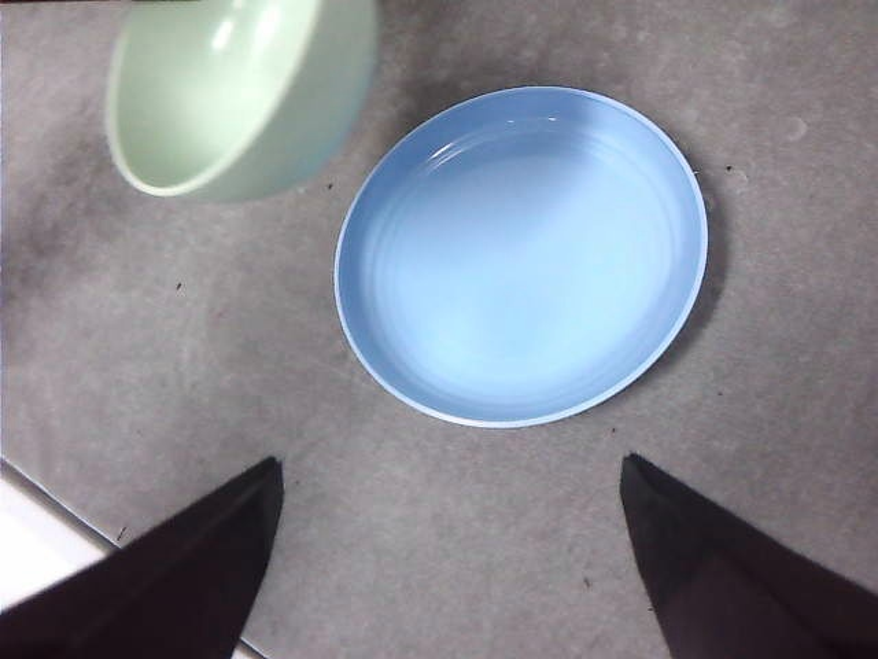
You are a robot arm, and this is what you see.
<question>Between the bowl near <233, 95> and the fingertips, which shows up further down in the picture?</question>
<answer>In the picture, the fingertips appear further down.</answer>
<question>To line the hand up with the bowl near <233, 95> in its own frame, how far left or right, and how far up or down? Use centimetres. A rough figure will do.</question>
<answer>You'd move 12 cm to the left and 7 cm up.</answer>
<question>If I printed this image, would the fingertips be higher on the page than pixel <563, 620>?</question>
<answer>Yes.</answer>
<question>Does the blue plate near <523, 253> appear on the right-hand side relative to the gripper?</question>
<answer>yes</answer>
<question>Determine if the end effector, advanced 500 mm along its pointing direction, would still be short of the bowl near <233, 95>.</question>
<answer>no</answer>
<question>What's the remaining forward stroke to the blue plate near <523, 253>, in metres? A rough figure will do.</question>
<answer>The blue plate near <523, 253> is 0.24 m ahead.</answer>
